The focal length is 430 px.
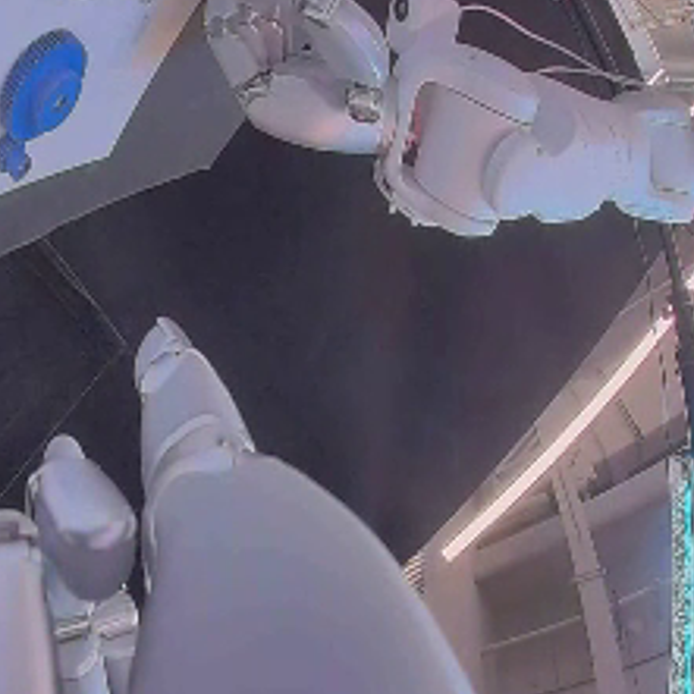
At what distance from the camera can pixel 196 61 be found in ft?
1.300

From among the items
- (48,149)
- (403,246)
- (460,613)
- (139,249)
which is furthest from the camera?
(460,613)

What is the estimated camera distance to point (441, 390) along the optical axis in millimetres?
1236

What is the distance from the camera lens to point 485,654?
9.056 ft

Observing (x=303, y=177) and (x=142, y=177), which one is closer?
(x=142, y=177)

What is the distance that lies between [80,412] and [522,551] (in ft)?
10.482

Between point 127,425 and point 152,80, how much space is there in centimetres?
66.4

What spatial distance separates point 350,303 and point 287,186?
273mm

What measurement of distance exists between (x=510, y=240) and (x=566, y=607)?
234.1cm

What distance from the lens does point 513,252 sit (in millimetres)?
1191

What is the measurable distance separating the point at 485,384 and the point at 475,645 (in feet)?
7.139

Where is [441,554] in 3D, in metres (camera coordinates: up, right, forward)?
(-0.997, 0.642, 2.598)

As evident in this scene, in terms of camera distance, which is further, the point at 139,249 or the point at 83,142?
the point at 139,249

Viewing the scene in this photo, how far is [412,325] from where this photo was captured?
1.156m

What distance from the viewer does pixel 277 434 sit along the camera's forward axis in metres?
1.104

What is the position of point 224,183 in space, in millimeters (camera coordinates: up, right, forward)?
(293, -245, 901)

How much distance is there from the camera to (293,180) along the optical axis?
940mm

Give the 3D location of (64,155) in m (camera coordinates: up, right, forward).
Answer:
(0.143, -0.213, 0.293)

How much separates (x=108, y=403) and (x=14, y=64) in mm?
749

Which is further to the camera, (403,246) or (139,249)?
(403,246)

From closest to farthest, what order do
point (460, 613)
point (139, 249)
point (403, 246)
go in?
1. point (139, 249)
2. point (403, 246)
3. point (460, 613)

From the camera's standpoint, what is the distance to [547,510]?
3152mm

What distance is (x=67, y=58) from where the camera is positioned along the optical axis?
0.196 metres
